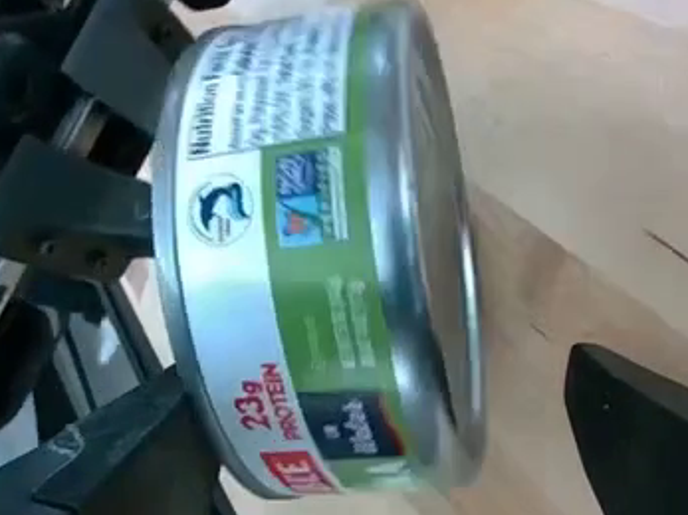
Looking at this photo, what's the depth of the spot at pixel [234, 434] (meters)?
0.085
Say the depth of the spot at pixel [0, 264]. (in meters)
0.169
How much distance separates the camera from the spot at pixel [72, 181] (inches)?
6.1
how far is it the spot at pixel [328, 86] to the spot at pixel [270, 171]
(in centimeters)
1.3
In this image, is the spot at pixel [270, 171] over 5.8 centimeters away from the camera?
Yes
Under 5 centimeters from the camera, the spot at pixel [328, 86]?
No
